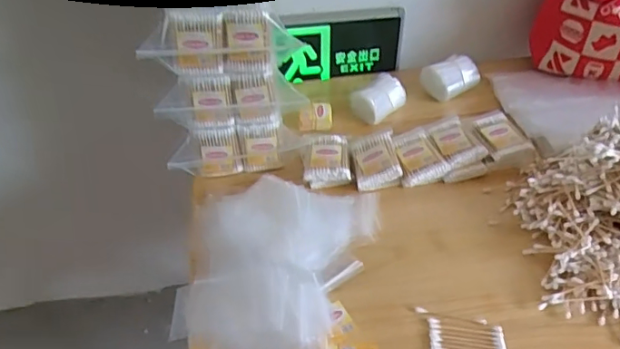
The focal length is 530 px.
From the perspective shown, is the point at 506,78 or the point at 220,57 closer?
the point at 220,57

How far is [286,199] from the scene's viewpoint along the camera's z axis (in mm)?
639

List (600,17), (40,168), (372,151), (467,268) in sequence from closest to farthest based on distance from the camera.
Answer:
1. (467,268)
2. (372,151)
3. (600,17)
4. (40,168)

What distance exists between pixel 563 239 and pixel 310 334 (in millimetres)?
298

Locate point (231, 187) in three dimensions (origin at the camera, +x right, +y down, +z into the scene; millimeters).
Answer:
(-104, 17, 704)

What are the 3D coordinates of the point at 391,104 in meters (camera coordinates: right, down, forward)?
(0.119, -0.101, 0.776)

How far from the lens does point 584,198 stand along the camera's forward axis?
596mm

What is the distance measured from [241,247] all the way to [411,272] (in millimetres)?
190

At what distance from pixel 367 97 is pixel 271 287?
0.343 meters

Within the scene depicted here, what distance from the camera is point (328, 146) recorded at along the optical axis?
70.2cm

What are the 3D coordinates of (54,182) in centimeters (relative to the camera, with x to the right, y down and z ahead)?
(-68.6, 2.2, 143.5)

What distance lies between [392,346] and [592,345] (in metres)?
0.190

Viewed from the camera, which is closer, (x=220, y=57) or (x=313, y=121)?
(x=220, y=57)

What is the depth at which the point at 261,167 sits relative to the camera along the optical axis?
721mm

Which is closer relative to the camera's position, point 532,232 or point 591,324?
point 591,324

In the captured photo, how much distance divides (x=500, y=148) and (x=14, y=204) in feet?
3.962

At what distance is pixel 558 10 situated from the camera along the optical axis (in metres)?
0.795

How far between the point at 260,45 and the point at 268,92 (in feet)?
0.211

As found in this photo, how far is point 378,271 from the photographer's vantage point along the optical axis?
0.588 metres

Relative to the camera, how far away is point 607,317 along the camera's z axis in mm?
531

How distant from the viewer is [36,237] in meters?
1.419

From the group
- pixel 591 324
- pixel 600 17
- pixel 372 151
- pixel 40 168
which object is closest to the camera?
pixel 591 324

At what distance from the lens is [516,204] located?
636 mm
